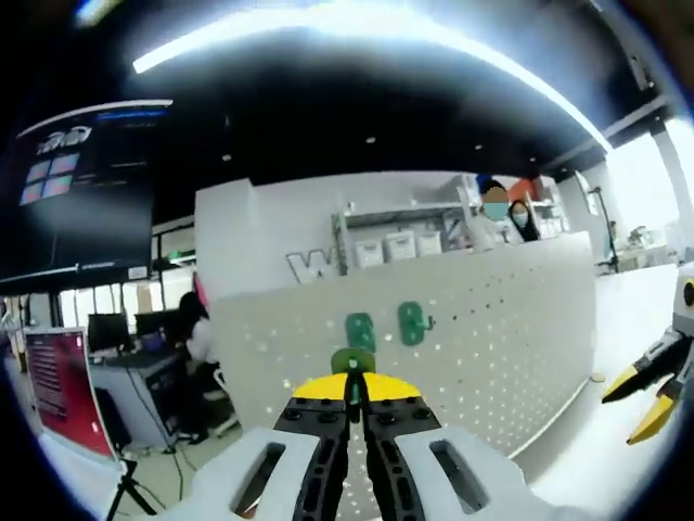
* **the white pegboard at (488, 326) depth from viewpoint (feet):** 0.8
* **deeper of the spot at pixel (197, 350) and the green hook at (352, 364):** spot at pixel (197, 350)
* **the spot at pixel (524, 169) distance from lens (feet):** 10.3
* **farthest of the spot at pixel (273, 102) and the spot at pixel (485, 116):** spot at pixel (485, 116)
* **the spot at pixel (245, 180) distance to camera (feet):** 8.1
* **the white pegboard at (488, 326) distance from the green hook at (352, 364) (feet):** 0.7
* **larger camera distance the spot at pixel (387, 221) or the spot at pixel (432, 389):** spot at pixel (387, 221)
